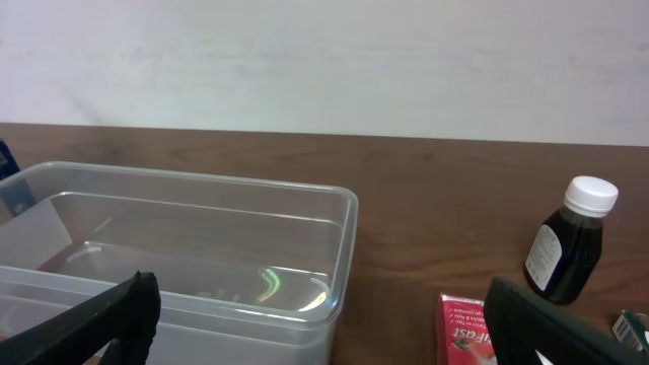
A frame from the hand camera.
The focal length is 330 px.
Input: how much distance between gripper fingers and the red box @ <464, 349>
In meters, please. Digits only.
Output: 0.178
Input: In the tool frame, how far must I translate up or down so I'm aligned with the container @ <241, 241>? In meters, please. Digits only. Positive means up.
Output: -0.119
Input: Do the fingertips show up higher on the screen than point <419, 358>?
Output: yes
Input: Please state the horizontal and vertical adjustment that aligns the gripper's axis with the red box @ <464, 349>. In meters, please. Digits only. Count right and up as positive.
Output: [0.097, -0.124]
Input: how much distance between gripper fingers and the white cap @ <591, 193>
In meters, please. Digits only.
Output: 0.253
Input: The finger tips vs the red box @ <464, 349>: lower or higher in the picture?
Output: higher
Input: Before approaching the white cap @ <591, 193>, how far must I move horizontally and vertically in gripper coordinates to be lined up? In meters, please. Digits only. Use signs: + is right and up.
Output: [0.202, -0.038]
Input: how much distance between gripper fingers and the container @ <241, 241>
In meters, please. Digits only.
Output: 0.246
